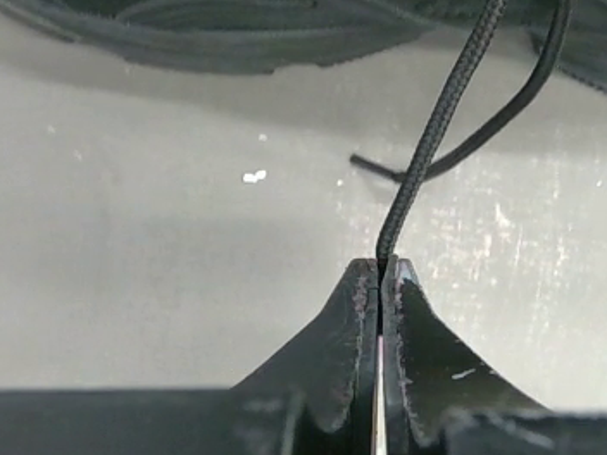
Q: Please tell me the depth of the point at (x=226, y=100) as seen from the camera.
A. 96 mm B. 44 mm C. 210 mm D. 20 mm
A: C
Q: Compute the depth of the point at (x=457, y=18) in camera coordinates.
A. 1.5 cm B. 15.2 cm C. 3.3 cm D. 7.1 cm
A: B
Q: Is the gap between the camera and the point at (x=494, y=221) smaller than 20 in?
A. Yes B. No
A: A
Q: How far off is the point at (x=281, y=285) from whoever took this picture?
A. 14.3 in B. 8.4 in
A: B
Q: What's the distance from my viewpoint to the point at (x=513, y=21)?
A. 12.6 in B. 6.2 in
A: B
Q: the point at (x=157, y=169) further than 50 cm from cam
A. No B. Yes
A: A
